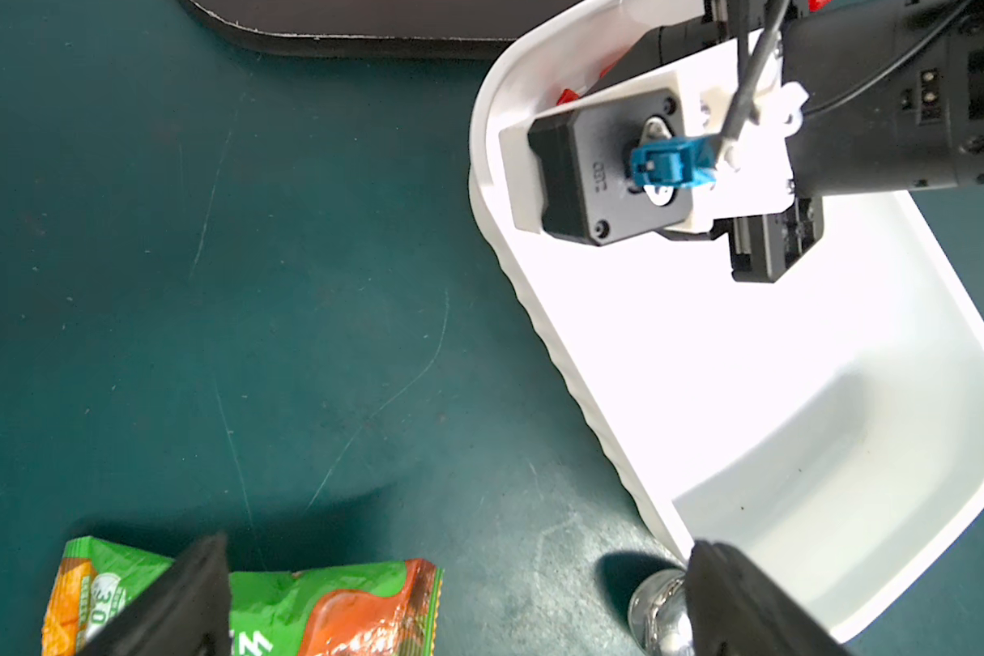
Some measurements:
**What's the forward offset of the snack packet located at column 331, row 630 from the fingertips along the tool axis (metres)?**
0.052 metres

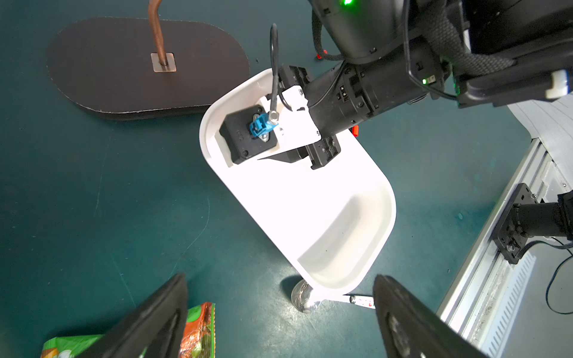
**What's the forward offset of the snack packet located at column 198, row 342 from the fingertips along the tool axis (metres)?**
0.035 metres

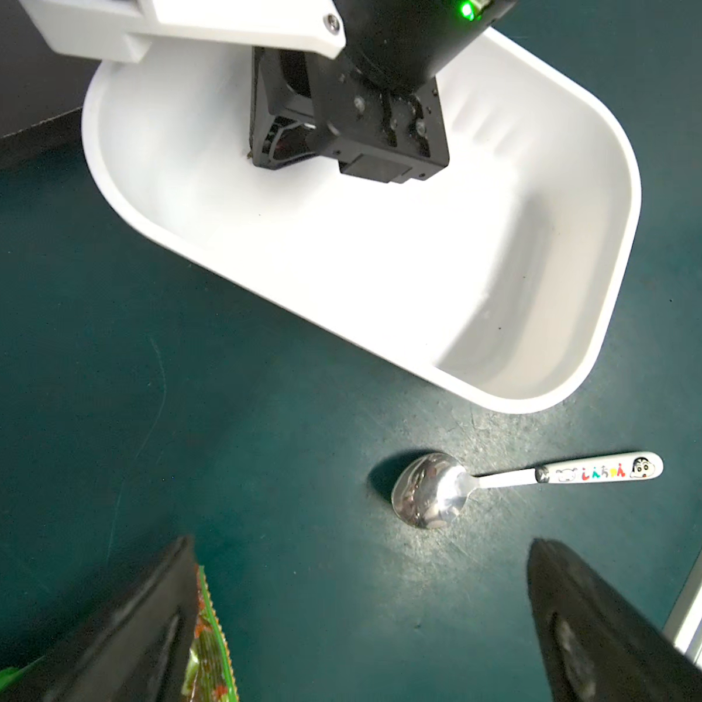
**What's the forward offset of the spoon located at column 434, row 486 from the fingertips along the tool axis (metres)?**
0.087 metres

